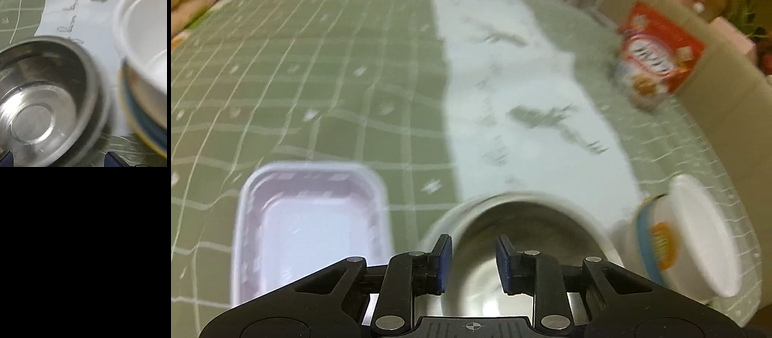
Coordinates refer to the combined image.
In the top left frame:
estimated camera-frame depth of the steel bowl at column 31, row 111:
25 cm
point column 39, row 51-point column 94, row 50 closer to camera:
Point column 39, row 51
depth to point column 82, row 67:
22 cm
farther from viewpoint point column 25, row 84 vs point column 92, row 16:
Point column 92, row 16
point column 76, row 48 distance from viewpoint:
23 cm
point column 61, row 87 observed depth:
25 cm
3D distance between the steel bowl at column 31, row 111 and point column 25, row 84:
4 cm
